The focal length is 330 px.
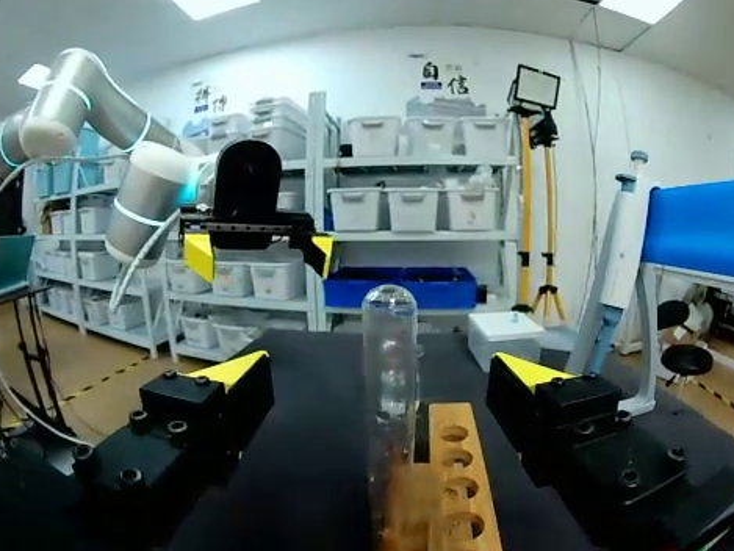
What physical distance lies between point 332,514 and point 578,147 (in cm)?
270.2

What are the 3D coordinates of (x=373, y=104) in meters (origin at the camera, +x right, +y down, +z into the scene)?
(0.037, -1.266, 2.219)

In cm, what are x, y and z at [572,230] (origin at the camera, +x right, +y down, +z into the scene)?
(153.4, -30.1, 212.0)

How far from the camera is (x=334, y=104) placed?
2.259 meters

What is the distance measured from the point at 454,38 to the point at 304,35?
125.9cm

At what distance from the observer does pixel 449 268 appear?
224.3 cm

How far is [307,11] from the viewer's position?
187.0 centimetres

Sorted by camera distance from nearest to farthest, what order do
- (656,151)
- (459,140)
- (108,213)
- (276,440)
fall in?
1. (276,440)
2. (459,140)
3. (656,151)
4. (108,213)

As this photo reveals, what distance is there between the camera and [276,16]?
74.55 inches

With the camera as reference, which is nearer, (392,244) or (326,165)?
(326,165)

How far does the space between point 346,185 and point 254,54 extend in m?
1.548

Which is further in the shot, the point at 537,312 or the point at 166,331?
the point at 166,331

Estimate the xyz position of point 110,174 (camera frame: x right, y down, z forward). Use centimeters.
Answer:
(-227.8, -80.1, 215.4)

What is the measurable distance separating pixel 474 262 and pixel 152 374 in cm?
243.9

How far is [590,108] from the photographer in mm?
1955

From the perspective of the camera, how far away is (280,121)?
180.6 cm

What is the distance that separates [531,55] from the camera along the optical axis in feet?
6.460

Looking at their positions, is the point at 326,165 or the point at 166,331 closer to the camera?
the point at 326,165

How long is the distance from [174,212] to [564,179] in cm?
249.8

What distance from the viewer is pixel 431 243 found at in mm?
2322

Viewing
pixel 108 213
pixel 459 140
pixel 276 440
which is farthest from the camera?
pixel 108 213

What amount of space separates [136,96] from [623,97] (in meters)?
4.793

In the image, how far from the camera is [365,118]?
1.707 m
